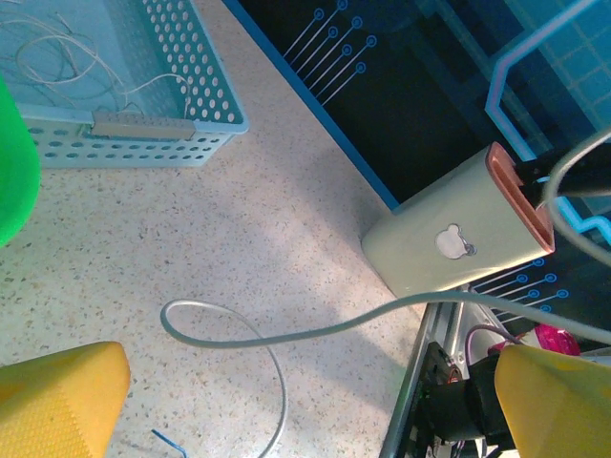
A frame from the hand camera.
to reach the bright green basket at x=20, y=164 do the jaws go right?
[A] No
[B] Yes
[A] No
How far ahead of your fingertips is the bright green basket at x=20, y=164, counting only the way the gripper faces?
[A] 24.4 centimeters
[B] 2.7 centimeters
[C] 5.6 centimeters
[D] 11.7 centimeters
[D] 11.7 centimeters
